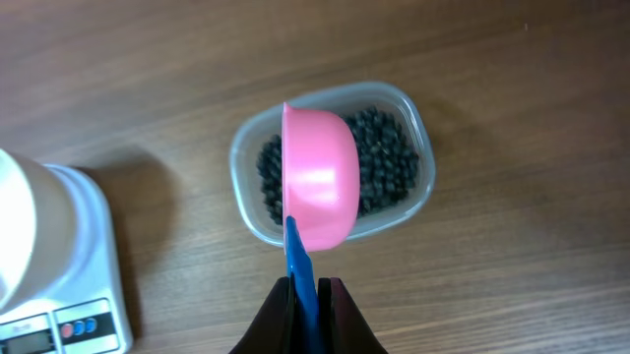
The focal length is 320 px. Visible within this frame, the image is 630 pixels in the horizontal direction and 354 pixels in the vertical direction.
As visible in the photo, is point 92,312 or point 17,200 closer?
point 17,200

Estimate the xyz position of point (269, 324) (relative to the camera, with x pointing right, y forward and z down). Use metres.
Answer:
(-0.009, 0.066, 0.030)

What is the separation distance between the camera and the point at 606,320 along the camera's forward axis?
27.6cm

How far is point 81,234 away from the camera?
1.052ft

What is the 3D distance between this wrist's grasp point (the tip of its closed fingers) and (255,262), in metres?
0.249

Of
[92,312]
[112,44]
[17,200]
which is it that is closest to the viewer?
[17,200]

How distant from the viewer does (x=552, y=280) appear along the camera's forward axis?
286 mm

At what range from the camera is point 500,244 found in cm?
29.7

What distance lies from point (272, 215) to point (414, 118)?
148 millimetres

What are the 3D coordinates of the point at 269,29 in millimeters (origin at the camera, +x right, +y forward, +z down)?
(-48, 362, -168)

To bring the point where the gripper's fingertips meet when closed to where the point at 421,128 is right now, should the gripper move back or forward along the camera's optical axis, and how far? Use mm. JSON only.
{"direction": "forward", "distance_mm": 153}

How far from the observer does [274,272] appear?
32.7 centimetres

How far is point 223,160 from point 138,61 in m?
0.171

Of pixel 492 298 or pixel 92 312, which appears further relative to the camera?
pixel 92 312

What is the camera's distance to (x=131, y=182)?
1.197 ft

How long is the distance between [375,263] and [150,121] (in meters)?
0.298

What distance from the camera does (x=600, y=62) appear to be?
0.302 meters

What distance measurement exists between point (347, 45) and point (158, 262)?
31.3 centimetres

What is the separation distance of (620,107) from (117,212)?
1.724 ft

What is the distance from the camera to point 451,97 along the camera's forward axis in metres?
0.321

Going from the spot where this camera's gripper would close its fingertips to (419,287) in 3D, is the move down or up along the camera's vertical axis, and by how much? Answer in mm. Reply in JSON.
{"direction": "down", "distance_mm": 71}

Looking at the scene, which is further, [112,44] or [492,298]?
[112,44]

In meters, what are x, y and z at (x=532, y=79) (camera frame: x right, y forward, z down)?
(0.217, 0.311, -0.096)

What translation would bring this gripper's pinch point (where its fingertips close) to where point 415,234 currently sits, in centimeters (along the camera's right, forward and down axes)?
(10.2, 21.5, 2.2)

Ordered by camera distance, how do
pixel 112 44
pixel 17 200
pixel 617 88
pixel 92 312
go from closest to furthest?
pixel 17 200
pixel 617 88
pixel 92 312
pixel 112 44

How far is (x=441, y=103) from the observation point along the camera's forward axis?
1.055ft

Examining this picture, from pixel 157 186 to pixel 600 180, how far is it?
445 millimetres
